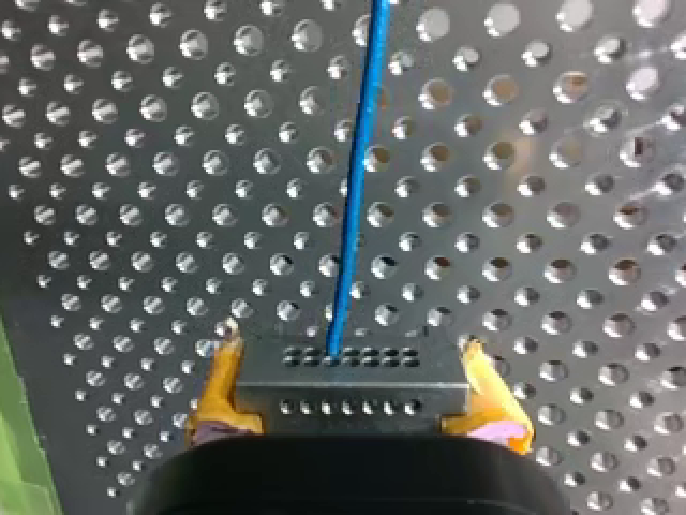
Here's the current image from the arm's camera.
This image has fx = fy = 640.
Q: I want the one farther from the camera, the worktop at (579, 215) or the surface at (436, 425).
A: worktop at (579, 215)
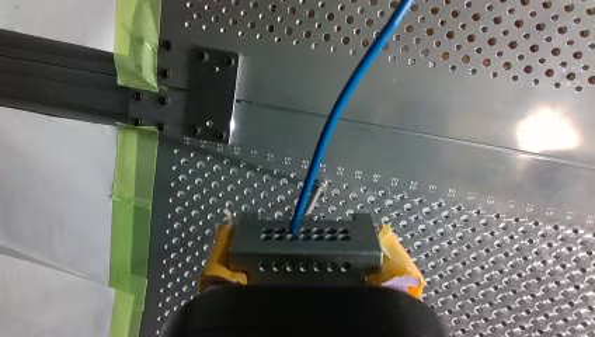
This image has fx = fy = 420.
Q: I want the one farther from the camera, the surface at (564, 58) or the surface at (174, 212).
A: surface at (174, 212)
